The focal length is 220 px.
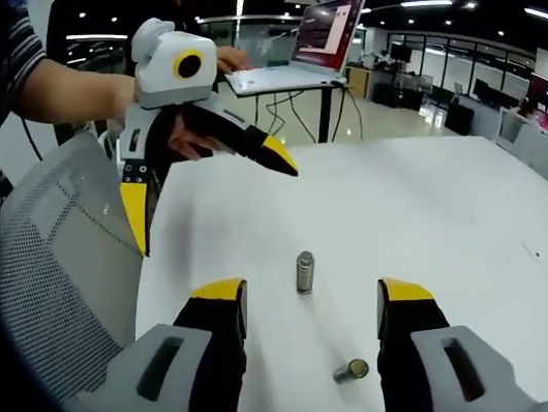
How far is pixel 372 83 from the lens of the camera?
4.152m

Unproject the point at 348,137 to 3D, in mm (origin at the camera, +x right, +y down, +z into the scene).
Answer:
(957, -887, 2612)

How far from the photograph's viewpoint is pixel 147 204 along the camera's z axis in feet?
0.463

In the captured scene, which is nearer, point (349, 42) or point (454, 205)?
point (454, 205)

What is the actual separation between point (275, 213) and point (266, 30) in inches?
233.36

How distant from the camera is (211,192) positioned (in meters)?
0.364

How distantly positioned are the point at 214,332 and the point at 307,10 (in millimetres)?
881

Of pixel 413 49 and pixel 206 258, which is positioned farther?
pixel 413 49

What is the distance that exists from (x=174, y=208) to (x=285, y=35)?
5.872m

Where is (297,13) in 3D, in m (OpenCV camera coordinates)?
(0.404, -4.965, 4.073)

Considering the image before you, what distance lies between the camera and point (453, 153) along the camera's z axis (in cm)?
48.0

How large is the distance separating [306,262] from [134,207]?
14.6cm

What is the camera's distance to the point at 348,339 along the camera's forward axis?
6.59 inches

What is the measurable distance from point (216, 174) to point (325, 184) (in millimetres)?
204

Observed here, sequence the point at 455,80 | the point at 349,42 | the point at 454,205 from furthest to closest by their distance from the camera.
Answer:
the point at 455,80 > the point at 349,42 > the point at 454,205

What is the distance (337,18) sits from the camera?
15.99 inches

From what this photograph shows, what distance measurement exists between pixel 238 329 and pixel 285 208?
252mm

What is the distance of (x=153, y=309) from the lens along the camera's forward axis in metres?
0.195

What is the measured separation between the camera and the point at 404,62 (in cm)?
360.2

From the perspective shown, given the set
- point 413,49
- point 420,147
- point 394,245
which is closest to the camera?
point 394,245

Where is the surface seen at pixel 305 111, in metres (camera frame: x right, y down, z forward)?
(0.458, -1.444, 3.106)

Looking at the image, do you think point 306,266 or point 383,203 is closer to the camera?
point 306,266

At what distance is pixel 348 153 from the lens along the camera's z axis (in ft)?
1.534
